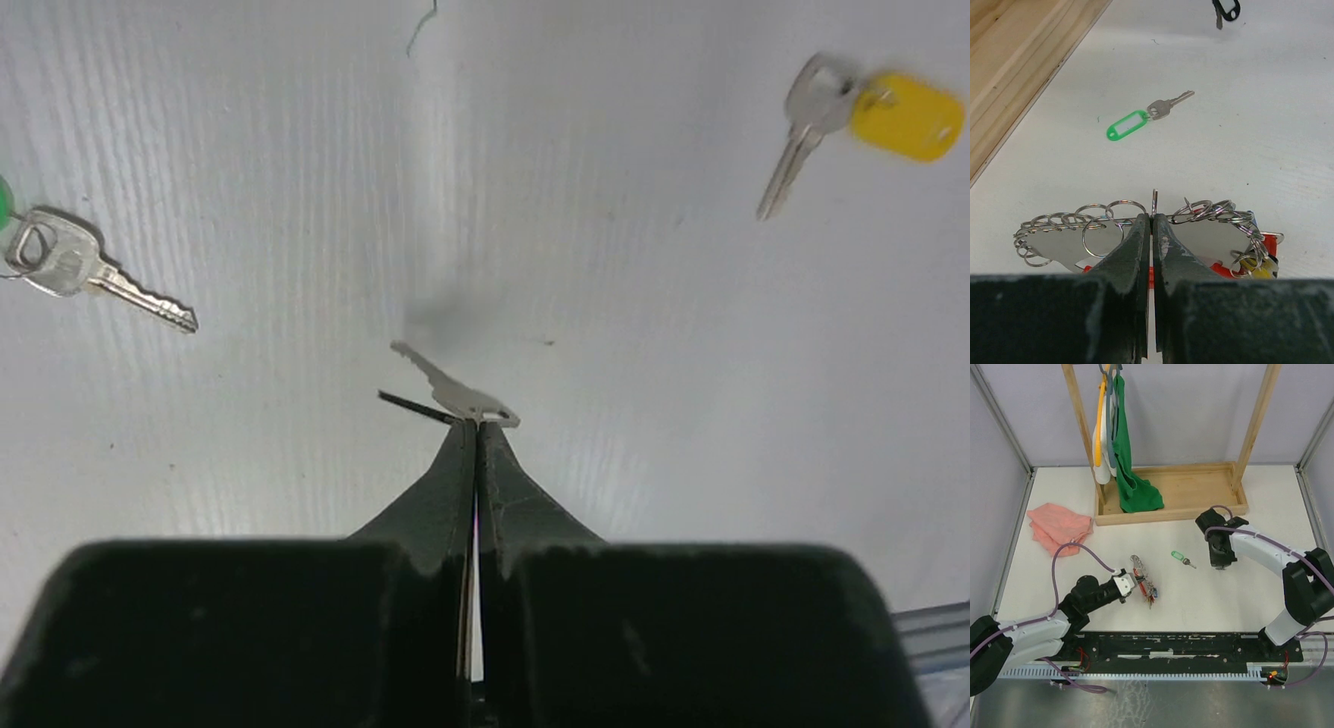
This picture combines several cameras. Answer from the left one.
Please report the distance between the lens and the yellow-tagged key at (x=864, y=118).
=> about 20.3 cm
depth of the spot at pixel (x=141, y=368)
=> about 19.2 cm
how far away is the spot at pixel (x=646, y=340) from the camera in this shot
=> about 23.0 cm
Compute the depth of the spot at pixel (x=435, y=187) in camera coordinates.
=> about 18.4 cm
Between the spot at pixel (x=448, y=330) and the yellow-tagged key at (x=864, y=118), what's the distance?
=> about 16.2 cm
